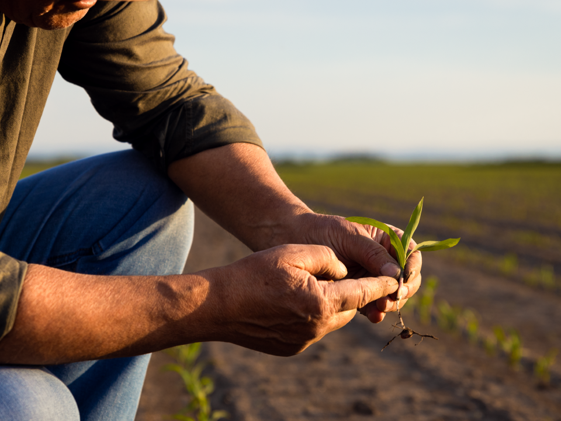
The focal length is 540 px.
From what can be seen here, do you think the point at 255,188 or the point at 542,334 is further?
the point at 542,334

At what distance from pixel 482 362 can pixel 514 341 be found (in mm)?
276

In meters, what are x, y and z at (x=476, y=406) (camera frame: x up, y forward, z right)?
(-1.01, 2.84, 1.01)

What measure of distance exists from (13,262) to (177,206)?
0.76 meters

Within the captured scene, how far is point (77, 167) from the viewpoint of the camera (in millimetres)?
1800

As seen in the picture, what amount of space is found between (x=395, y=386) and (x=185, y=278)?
2.25 m

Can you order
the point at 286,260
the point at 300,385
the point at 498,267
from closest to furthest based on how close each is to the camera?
the point at 286,260 < the point at 300,385 < the point at 498,267

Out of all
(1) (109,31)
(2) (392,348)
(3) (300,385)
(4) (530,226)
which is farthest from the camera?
(4) (530,226)

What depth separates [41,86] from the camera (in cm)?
148

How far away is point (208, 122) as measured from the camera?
1.71m

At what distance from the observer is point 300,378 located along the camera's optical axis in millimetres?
3131

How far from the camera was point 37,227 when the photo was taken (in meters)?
1.63

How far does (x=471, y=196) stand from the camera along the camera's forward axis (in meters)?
16.9

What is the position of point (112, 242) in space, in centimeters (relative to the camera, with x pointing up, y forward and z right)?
(-10, 163, -52)

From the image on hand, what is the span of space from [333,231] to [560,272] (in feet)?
20.3

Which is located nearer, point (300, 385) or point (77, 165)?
point (77, 165)

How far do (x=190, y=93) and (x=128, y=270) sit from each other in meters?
0.62

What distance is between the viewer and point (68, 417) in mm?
1166

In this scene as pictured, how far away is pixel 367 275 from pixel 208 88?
84cm

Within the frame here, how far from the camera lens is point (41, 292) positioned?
1055mm

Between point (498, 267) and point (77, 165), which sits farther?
point (498, 267)

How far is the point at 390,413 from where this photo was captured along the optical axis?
2.73 meters

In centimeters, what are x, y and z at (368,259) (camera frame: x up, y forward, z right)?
(-14, 156, 25)
